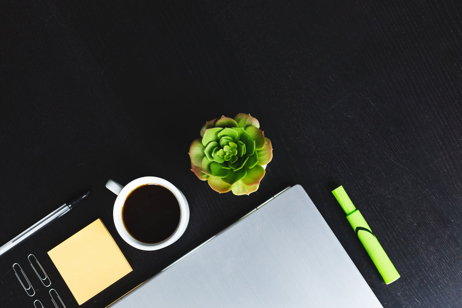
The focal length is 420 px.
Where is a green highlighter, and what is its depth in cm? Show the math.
Position in the image: (366, 237)
Edges: (337, 188), (394, 280)
Apparent size = sqrt((394 - 337)^2 + (280 - 188)^2) = 108 px
Physical size ≈ 13.6 cm
Distance = focal length * physical size / apparent size = 420 * 13.6 / 108 = 52.9 cm
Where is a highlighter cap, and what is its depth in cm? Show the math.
Position in the image: (343, 200)
Edges: (336, 188), (351, 212)
Apparent size = sqrt((351 - 336)^2 + (212 - 188)^2) = 28 px
Physical size ≈ 3.5 cm
Distance = focal length * physical size / apparent size = 420 * 3.5 / 28 = 52.5 cm
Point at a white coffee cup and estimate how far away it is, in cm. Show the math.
Position in the image: (128, 191)
Edges: (106, 186), (184, 230)
Apparent size = sqrt((184 - 106)^2 + (230 - 186)^2) = 90 px
Physical size ≈ 10.4 cm
Distance = focal length * physical size / apparent size = 420 * 10.4 / 90 = 48.5 cm
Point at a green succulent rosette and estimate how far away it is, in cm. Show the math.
Position in the image: (231, 154)
Edges: (197, 176), (263, 133)
Apparent size = sqrt((263 - 197)^2 + (176 - 133)^2) = 79 px
Physical size ≈ 8.5 cm
Distance = focal length * physical size / apparent size = 420 * 8.5 / 79 = 45.2 cm
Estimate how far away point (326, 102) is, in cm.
53.7
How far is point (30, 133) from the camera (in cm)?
54.1
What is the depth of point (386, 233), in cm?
53.6
